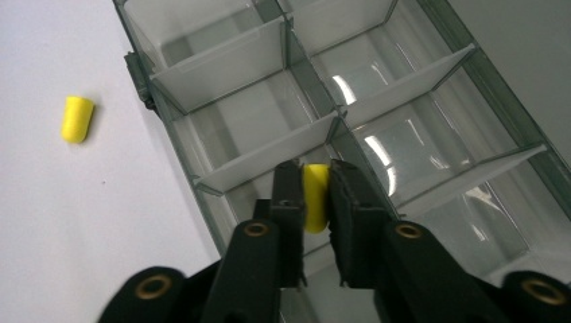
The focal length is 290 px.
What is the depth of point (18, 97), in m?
0.168
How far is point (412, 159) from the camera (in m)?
0.152
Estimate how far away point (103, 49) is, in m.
0.173
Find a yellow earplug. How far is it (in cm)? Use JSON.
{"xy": [314, 199], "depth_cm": 9.3}
